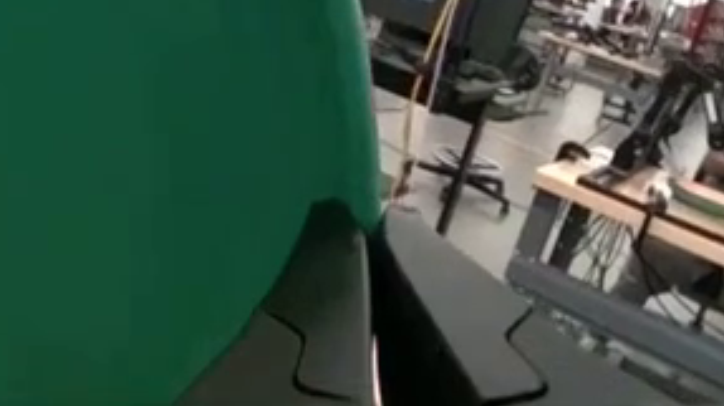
- If I'm looking through this camera, how far away is the surface at 26,220? (Unit: inches)
- Roughly 5.8in.
- If I'm looking through this camera, how far away is the surface at 167,384? (Unit: inches)
- Roughly 5.9in.
- If I'm looking through this camera, how far away is the surface at 624,218? (Unit: inches)
- Roughly 65.9in.
